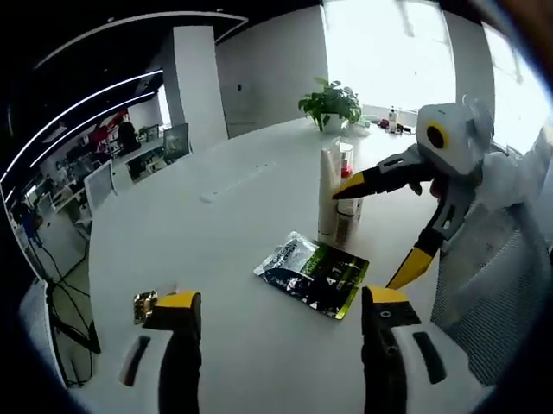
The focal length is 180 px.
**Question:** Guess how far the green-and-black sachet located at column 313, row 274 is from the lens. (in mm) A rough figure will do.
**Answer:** 268 millimeters

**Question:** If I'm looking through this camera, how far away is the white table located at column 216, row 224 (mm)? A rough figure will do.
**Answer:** 401 millimeters

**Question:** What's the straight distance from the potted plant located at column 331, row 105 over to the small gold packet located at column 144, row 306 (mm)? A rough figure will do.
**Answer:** 1117 millimeters

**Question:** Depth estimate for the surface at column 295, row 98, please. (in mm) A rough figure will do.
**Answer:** 2421 millimeters

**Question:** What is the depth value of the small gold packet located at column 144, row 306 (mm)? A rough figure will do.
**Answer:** 221 millimeters

